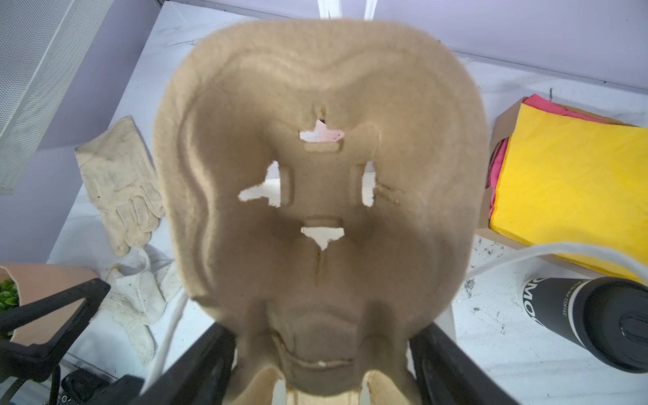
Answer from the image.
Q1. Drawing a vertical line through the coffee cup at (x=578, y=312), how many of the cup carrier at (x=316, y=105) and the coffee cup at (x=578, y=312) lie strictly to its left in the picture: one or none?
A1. one

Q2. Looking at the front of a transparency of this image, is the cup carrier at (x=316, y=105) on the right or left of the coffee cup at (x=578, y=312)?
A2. left

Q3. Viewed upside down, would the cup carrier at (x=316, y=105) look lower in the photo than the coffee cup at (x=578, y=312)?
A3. yes

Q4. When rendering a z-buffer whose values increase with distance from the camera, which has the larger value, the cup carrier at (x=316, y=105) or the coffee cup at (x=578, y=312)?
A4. the coffee cup

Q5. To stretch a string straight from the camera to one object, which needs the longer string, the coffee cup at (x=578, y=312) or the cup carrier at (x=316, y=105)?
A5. the coffee cup

